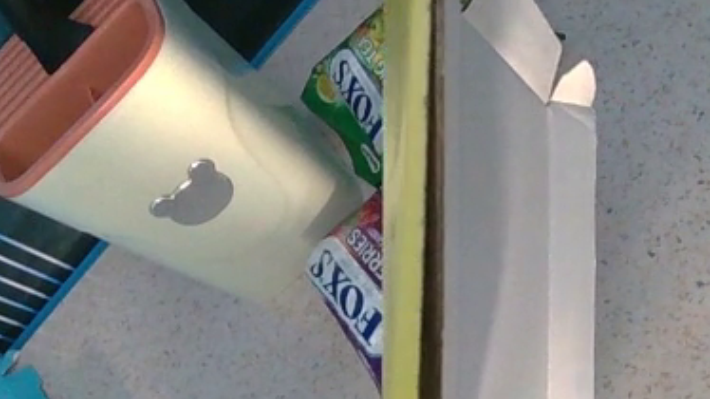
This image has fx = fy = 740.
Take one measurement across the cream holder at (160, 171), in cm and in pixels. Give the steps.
Real span ~ 20.2 cm
Opposite edges: (59, 68), (295, 278)
Span in the image = sqrt((295 - 59)**2 + (278 - 68)**2) = 316 px
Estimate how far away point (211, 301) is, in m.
0.565
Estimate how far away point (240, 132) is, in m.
0.418
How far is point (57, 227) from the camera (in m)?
0.664
